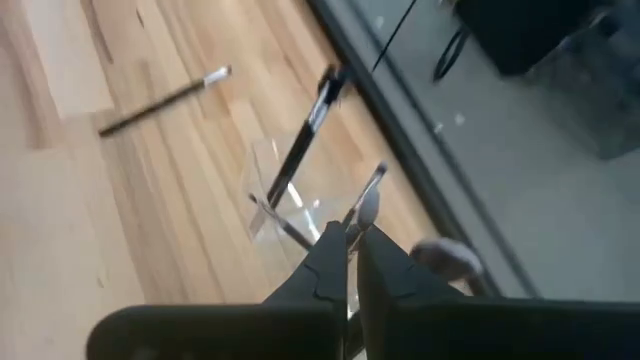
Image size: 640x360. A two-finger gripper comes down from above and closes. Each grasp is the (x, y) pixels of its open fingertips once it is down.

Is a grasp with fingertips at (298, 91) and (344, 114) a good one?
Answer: Yes

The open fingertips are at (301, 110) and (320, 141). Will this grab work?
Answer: No

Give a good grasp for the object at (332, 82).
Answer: [[288, 121], [327, 142]]

